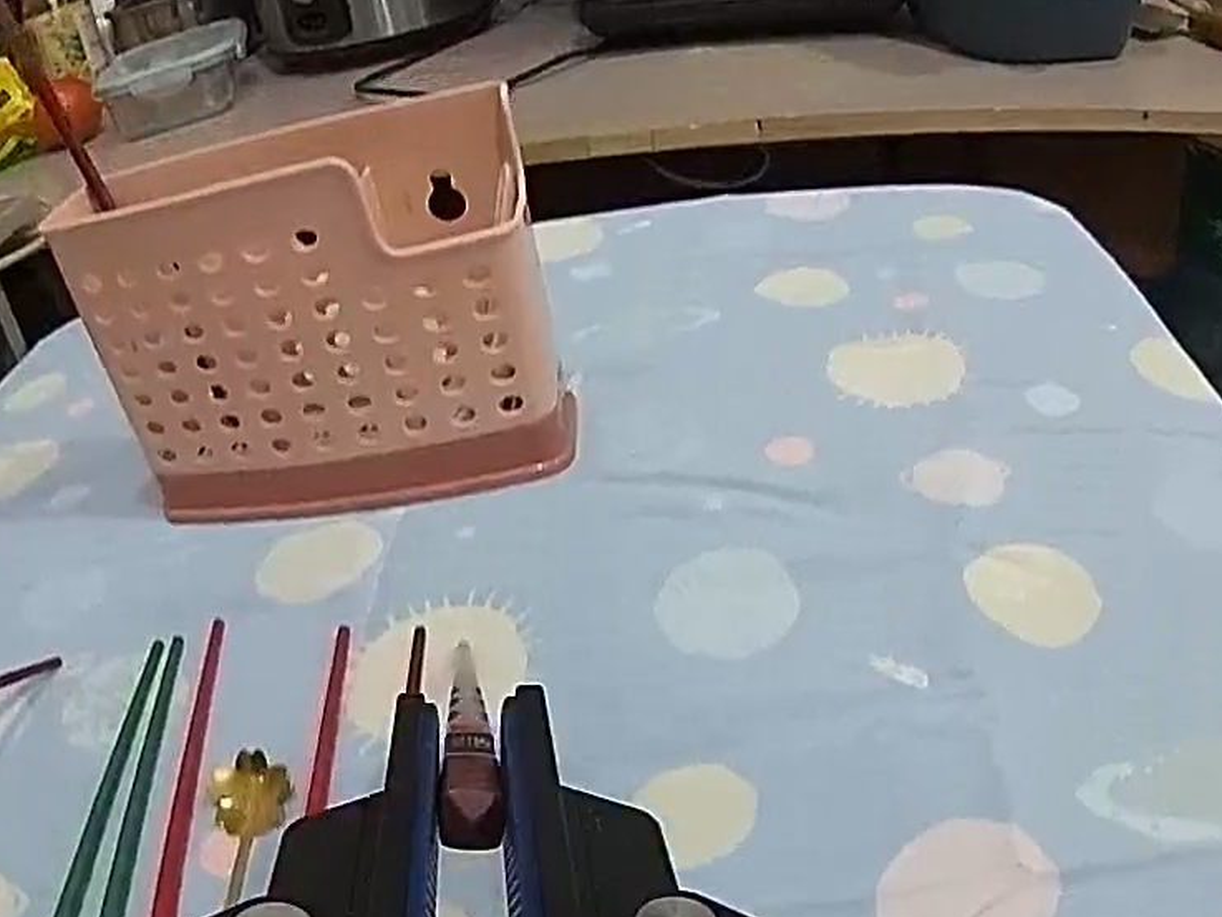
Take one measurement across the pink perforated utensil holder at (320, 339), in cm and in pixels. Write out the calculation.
Actual size ≈ 15.8 cm
Edges: (270, 133), (352, 508)
Size in pixels = √((352 − 270)² + (508 − 133)²) = 384 px
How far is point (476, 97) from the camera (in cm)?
38.0
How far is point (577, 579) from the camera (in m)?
0.356
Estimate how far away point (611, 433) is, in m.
0.422
